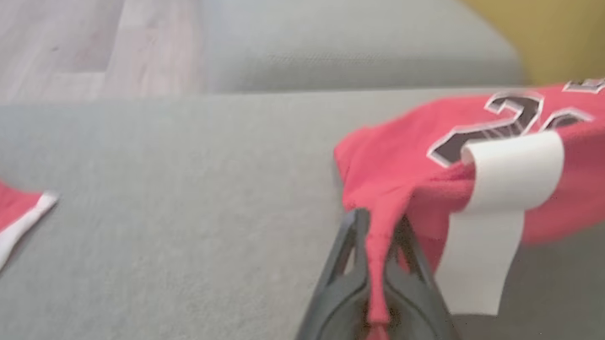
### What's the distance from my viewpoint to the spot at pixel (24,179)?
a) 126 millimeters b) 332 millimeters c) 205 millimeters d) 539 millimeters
b) 332 millimeters

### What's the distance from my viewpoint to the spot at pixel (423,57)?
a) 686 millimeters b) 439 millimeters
a) 686 millimeters

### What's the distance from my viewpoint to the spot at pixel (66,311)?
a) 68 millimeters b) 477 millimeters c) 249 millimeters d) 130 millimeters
c) 249 millimeters

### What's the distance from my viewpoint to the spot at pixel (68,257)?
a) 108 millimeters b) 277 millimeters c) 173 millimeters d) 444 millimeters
b) 277 millimeters

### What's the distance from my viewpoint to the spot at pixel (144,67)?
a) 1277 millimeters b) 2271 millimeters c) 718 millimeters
a) 1277 millimeters

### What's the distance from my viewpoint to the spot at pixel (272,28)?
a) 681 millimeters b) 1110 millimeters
a) 681 millimeters

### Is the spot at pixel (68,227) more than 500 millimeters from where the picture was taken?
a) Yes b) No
b) No

